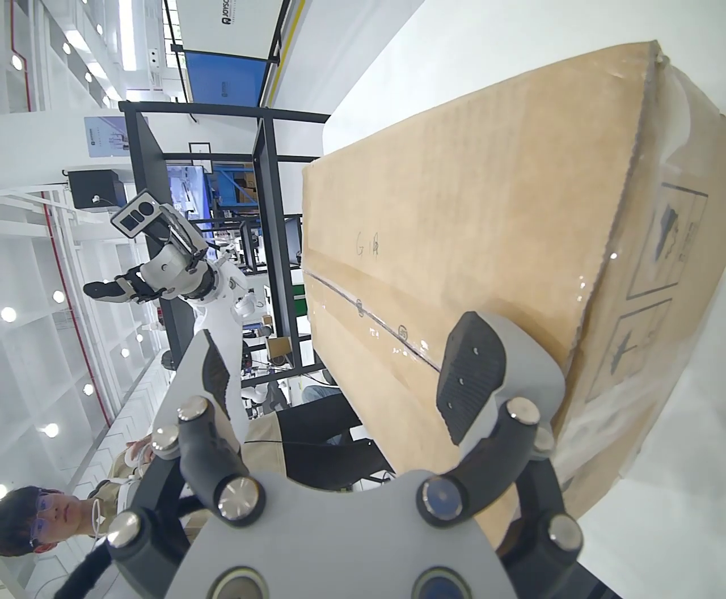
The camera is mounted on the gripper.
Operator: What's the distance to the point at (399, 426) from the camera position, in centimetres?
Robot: 18.2 centimetres.
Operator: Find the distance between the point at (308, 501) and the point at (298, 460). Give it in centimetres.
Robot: 95.1 centimetres.
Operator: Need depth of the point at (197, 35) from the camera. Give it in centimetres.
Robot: 200.4 centimetres.
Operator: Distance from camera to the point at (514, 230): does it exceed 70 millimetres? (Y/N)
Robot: Y.
